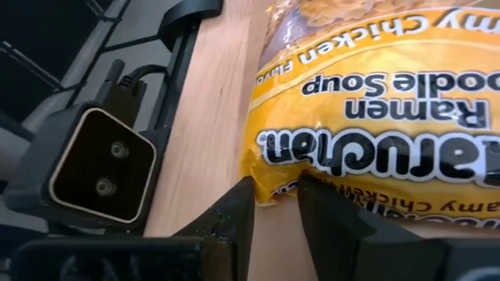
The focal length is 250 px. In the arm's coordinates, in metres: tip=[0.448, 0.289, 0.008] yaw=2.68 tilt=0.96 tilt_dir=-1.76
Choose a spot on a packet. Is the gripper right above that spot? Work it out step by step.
Packet: pixel (373, 110)
Going straight down, the gripper lands at: (275, 184)
Offset right in the image: about 0.041 m
Offset up in the image: about 0.009 m
Image right, in the arm's axes = (cos(yaw), sin(yaw)) = (cos(2.68), sin(2.68)) = (-0.895, 0.445)
Image up, in the arm's axes = (-sin(yaw), cos(yaw)) = (-0.445, -0.895)
Move = offset right * image right + offset up * image up = 0.041 * (-0.895, 0.445) + 0.009 * (-0.445, -0.895) = (-0.041, 0.010) m
Target = tip + move = (0.448, 0.289) + (-0.041, 0.010) = (0.407, 0.299) m
Length of the move = sqrt((-0.041)^2 + 0.010^2) = 0.042 m
Lined up (within 0.02 m)? 0.042 >= 0.02, so no
